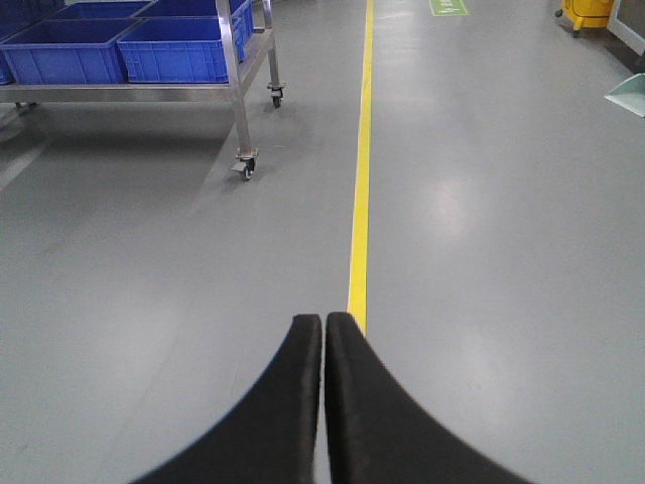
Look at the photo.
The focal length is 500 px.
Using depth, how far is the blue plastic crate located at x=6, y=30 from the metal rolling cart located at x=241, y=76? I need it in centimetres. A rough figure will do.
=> It comes to 108 cm.
